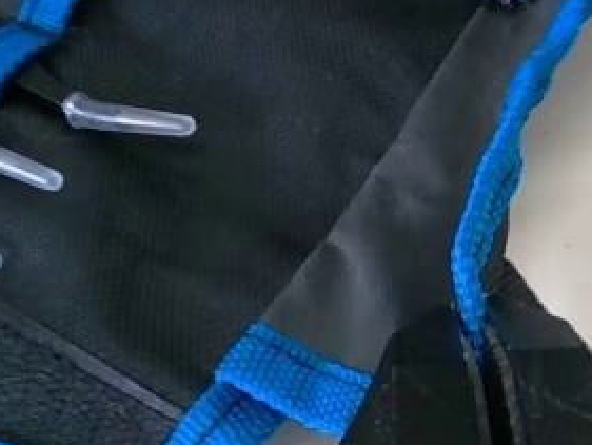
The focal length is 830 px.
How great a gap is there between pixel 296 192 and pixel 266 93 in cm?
2.0

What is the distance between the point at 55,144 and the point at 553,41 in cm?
8.0

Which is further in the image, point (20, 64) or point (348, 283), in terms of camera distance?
point (20, 64)

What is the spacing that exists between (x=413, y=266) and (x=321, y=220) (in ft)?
0.056

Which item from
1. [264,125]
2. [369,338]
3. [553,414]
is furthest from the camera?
[264,125]

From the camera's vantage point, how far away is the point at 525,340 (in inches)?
3.05

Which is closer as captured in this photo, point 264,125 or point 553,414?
point 553,414

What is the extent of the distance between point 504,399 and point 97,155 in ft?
0.283

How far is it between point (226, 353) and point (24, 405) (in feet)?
0.097

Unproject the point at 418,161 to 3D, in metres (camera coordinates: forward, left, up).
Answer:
(0.122, -0.018, 0.009)

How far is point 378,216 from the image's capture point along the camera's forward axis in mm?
118

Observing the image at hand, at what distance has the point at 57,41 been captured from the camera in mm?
152

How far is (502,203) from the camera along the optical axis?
0.351 ft

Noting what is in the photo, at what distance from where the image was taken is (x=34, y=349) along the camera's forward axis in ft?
0.399

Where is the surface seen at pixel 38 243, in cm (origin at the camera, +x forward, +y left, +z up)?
(12.9, 3.8, -0.3)

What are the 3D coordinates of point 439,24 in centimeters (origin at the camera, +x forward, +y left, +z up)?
(14.0, -2.4, 3.4)

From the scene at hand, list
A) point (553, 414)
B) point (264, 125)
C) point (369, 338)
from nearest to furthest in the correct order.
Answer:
point (553, 414) → point (369, 338) → point (264, 125)

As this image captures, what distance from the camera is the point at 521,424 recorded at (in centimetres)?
6.8

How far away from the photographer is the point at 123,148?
138 millimetres

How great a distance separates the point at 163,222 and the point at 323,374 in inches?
1.51

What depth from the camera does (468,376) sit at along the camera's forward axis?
0.074 m

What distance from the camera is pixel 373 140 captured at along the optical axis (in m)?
0.128
